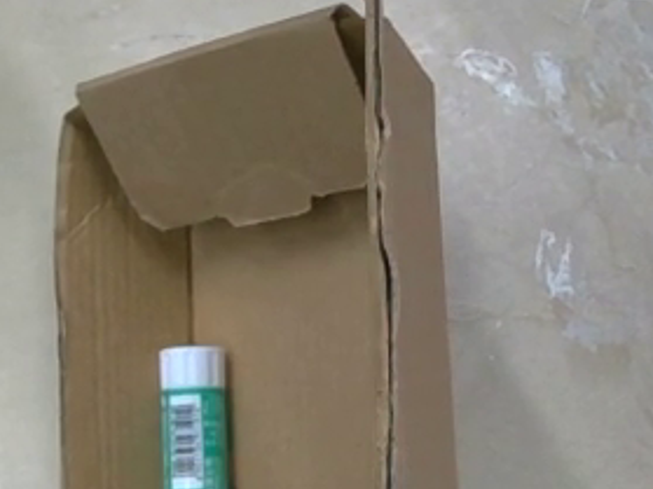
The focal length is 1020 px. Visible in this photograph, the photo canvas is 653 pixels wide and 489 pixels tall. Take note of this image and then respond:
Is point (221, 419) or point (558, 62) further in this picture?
point (558, 62)

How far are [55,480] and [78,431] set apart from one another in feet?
0.148

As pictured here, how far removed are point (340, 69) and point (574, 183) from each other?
0.410 ft

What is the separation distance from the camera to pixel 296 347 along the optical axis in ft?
1.017

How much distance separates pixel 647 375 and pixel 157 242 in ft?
0.542

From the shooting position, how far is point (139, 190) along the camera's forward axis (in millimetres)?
299

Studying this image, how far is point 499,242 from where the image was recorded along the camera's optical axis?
0.349 m

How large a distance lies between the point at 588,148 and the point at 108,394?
184mm

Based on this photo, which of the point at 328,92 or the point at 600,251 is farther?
the point at 600,251

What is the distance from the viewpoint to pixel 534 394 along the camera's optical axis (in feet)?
1.082

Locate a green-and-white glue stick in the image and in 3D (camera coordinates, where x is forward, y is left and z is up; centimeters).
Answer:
(195, 483), at (29.8, 3.8, -7.0)

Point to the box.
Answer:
(403, 284)

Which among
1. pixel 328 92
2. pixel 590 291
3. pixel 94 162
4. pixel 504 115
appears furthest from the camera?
pixel 504 115

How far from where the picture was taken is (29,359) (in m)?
0.348

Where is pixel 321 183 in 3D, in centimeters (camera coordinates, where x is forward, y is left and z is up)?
(28.7, 0.1, 1.6)

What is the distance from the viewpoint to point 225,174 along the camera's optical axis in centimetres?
28.8

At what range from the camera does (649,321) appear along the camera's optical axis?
335 mm

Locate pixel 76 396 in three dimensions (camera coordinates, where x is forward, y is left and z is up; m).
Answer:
(0.301, 0.073, -0.045)

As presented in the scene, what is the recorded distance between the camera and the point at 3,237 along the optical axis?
36.3cm
